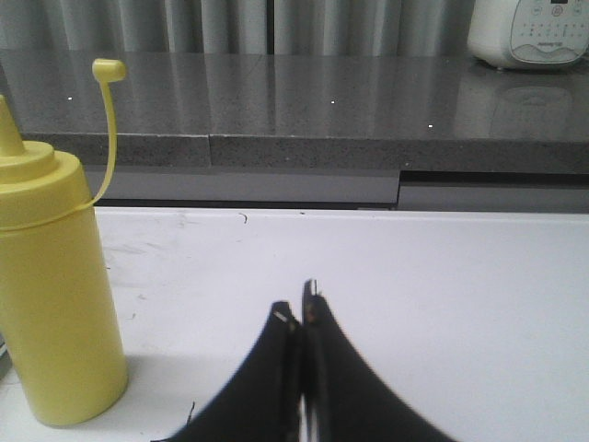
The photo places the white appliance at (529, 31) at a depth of 81.4 cm.
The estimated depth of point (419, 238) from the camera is 50.0 cm.
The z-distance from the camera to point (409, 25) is 107.6 cm.
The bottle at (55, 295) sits 24.6 cm from the camera.
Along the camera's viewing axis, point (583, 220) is 53.5 cm out.
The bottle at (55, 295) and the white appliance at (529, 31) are 87.1 cm apart.
